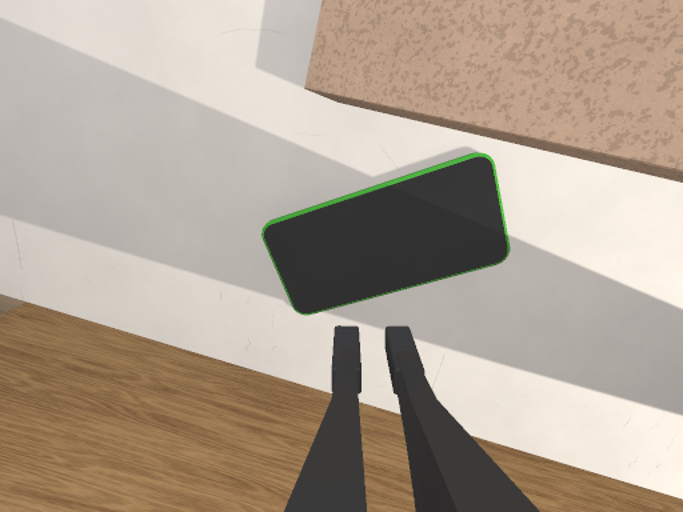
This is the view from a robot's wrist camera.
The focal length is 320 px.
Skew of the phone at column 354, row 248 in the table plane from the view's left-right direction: 19°
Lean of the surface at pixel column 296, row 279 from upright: 90°
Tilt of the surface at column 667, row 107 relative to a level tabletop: 33°
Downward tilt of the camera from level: 69°
